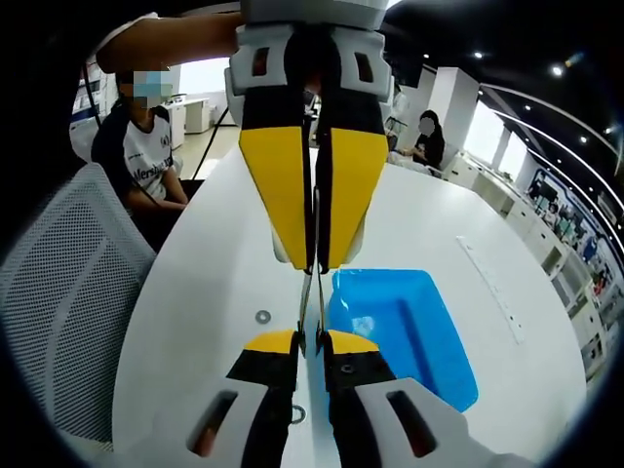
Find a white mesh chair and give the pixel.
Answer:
(69, 322)

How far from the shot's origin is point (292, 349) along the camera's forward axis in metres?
0.08

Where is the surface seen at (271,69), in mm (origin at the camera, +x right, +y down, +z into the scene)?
(-18, -70, 63)

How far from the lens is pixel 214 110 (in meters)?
3.36

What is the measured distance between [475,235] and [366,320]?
46.5 cm

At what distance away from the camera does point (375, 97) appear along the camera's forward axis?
67 mm

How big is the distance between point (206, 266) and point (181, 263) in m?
0.04

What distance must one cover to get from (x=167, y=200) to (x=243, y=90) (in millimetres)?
840

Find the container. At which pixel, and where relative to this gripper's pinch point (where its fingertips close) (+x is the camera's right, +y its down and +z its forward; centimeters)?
(406,328), offset (10.4, 4.4, 8.4)

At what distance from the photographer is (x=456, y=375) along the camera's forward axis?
13.1cm

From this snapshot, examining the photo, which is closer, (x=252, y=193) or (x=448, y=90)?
(x=252, y=193)

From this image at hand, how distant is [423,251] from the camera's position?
0.34m

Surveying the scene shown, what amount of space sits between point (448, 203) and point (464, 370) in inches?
23.15

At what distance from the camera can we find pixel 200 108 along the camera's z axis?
9.295ft

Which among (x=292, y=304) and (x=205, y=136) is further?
(x=205, y=136)

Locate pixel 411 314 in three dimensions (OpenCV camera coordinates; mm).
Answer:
(120, 93, 221)

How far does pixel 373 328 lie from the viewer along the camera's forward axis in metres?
0.21

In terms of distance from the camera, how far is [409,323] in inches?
8.45

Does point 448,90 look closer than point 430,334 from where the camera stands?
No
